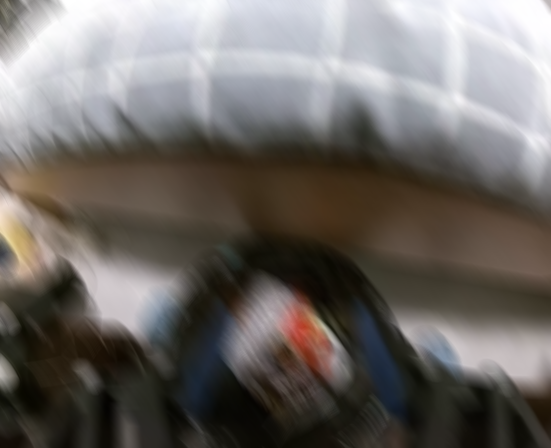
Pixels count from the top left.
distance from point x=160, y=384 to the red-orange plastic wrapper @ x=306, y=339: 14.3 inches
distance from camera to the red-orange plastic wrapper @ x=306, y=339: 15.5 inches
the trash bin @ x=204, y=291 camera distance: 12.5 inches
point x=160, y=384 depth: 2.6 inches
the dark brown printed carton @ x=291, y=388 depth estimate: 13.1 inches
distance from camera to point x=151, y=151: 7.1 inches
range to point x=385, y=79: 3.1 inches
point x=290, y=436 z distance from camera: 10.3 inches
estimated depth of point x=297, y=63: 3.3 inches
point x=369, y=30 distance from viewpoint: 2.9 inches
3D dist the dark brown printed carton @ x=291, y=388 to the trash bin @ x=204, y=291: 7.5 inches
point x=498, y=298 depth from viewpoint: 17.6 inches
